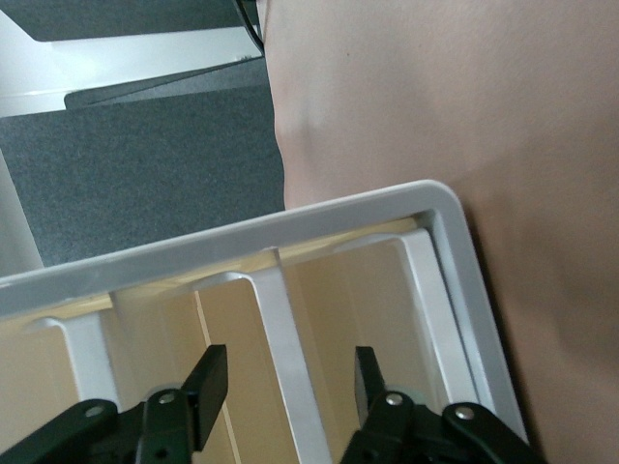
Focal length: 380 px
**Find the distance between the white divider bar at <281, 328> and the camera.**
around 0.144 m

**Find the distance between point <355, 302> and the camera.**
around 0.165 m

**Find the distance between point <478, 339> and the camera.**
around 0.156 m

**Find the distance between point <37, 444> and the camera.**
around 0.095 m

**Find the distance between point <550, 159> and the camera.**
around 0.120 m

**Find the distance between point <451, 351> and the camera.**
around 0.160 m

